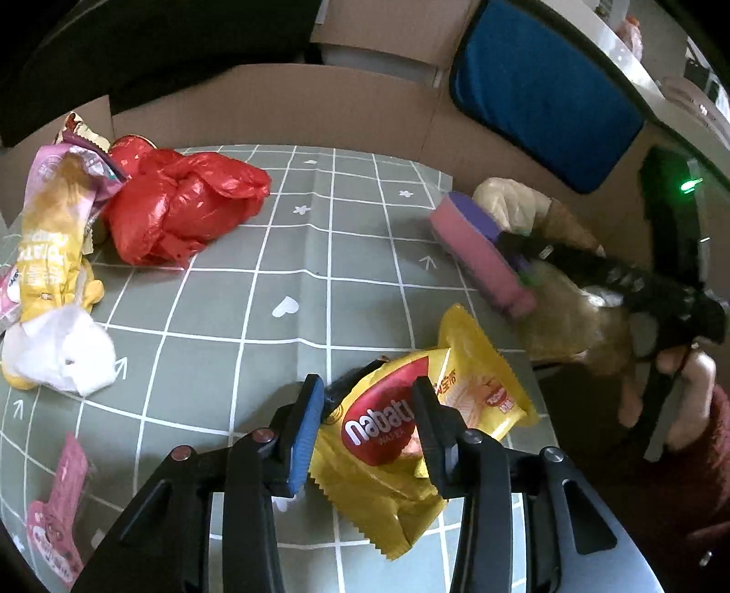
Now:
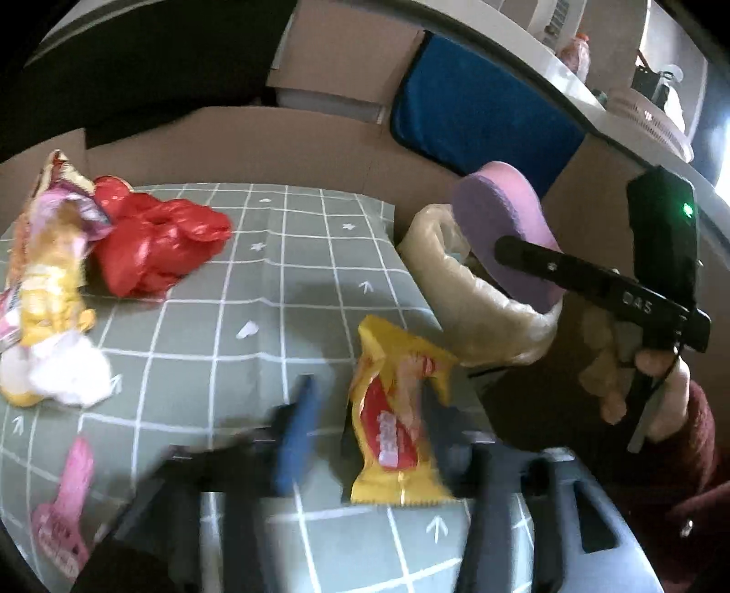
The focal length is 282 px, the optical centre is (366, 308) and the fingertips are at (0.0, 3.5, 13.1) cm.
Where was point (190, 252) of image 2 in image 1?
[219, 213]
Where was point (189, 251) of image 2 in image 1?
[217, 210]
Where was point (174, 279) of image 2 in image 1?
[199, 244]
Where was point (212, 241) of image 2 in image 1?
[245, 199]
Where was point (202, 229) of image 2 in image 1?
[233, 184]
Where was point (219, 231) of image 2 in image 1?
[254, 188]
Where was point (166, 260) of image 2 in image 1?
[188, 220]
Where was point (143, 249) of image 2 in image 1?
[160, 207]
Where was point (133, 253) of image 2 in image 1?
[148, 213]
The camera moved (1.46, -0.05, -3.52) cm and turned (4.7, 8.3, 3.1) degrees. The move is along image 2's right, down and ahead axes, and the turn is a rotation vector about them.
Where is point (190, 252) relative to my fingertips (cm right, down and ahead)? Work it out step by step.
In image 1: (219, 213)
Lens distortion: too large to triangulate
Depth ≈ 16.9 cm
Right of the camera ≈ -12.5 cm
Down from the camera ≈ -3.9 cm
Offset = (right, down, depth) - fingertips = (-12.5, -3.9, 16.9) - (0.0, 3.5, 13.1) = (-12.5, -7.4, 3.8) cm
Would the fingertips close on that exact spot? no
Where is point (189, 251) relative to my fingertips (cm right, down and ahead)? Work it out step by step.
In image 1: (217, 210)
Lens distortion: too large to triangulate
Depth ≈ 16.7 cm
Right of the camera ≈ -12.5 cm
Down from the camera ≈ -4.0 cm
Offset = (right, down, depth) - fingertips = (-12.5, -4.0, 16.7) - (0.0, 3.5, 13.1) = (-12.5, -7.5, 3.6) cm
Would the fingertips close on that exact spot? no
